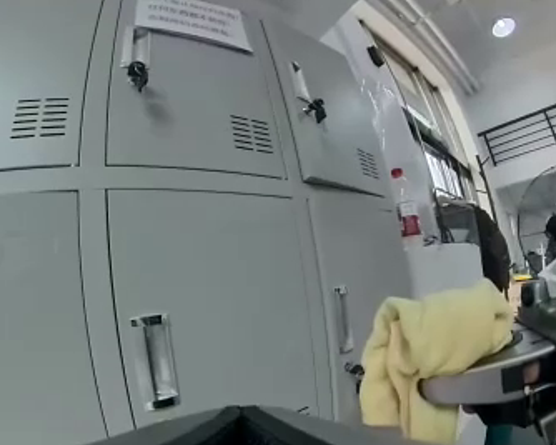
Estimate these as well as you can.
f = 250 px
With point [17, 364] as zero, what's the depth of point [99, 94]? -> 14.2 centimeters, approximately.
distance from camera to the lockers at [200, 277]? -> That's 28.4 centimeters.
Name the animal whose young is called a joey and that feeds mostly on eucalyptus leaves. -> The koala
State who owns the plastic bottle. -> I can't tell from the photo who owns the bottle.
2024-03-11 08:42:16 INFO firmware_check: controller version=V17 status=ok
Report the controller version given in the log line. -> The controller version is V17.
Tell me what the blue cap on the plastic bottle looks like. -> The cap on the bottle is red, not blue.
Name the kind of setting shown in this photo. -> An indoor room with metal lockers
